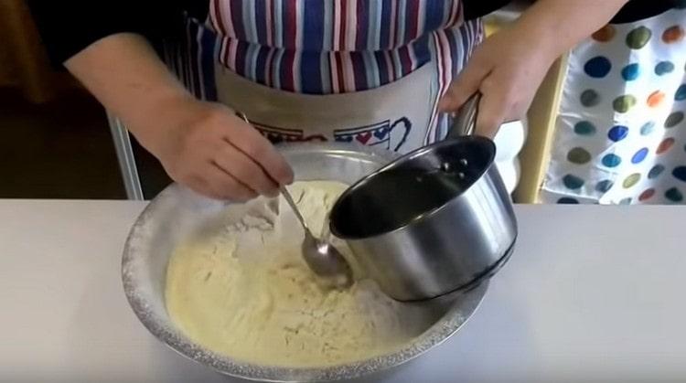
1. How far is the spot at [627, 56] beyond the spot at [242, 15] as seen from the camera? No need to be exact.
I'd say 0.5 metres.
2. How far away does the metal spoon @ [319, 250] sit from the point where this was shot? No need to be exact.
Its depth is about 1.3 metres.
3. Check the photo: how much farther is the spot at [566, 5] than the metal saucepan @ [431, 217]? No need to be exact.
Looks like 0.3 metres.
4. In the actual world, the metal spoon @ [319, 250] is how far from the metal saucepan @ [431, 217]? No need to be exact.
approx 0.2 metres
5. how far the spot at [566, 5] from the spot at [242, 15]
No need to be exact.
About 0.3 metres, straight-line.
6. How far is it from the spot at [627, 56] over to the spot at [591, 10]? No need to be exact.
My estimate is 0.5 metres.
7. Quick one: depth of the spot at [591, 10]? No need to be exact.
It's roughly 1.5 metres from the lens.
